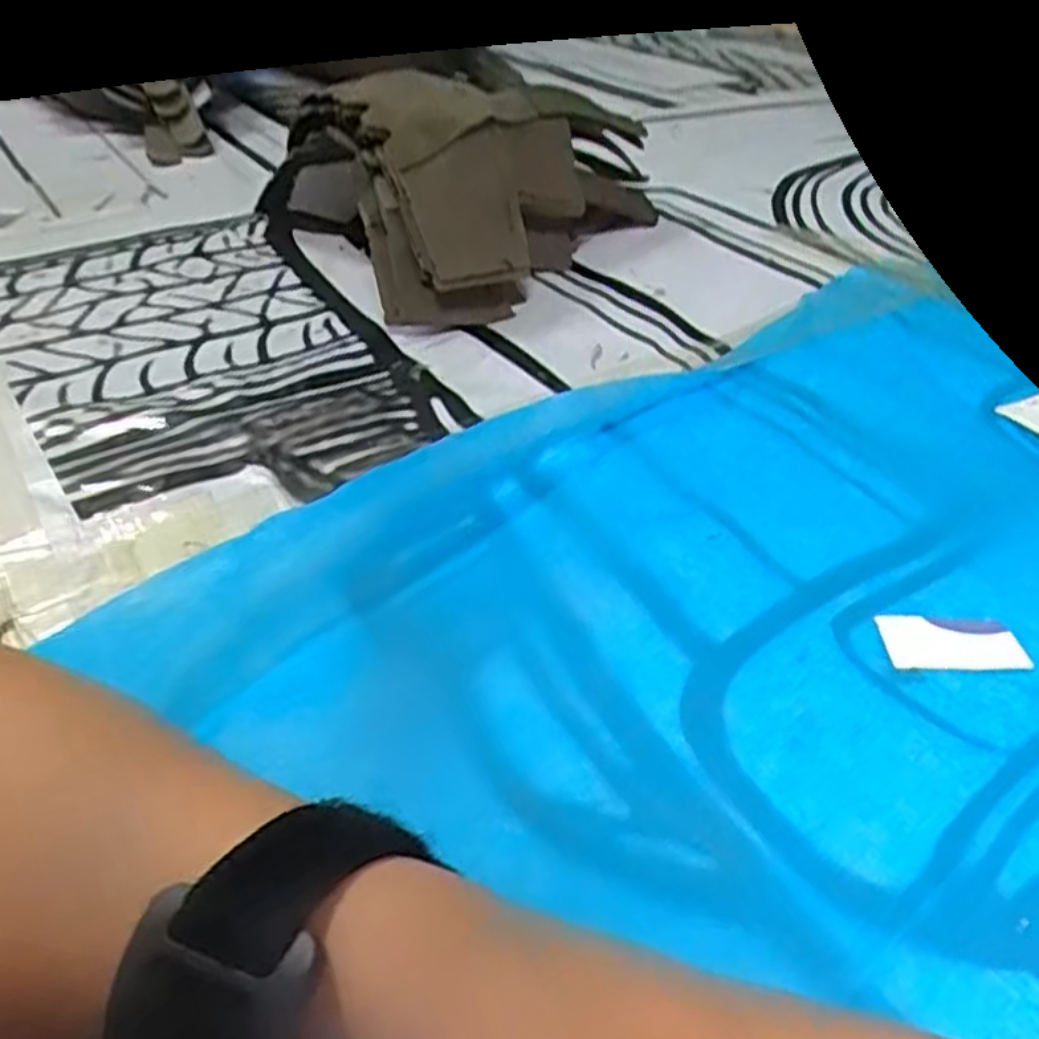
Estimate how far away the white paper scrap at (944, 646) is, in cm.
28.9
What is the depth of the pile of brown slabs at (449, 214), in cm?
51.3
